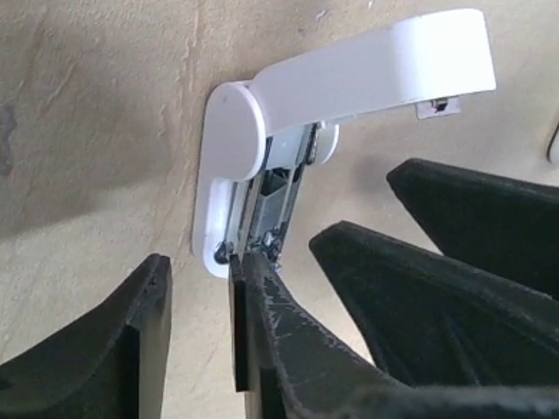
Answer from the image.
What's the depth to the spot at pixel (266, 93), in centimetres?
Close to 14.3 centimeters.
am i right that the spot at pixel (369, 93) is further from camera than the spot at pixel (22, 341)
No
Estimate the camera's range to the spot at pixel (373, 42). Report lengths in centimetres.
Approximately 11.5 centimeters.
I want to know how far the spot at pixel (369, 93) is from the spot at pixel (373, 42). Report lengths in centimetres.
Around 1.0 centimeters, point to point.
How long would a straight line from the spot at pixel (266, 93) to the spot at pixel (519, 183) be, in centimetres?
Straight line: 8.1 centimeters.
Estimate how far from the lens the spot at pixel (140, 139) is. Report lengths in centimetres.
15.8 centimeters from the camera.
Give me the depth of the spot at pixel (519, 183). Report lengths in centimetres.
Somewhere near 17.7 centimeters.
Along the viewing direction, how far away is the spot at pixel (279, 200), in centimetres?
Maybe 17.7 centimeters.
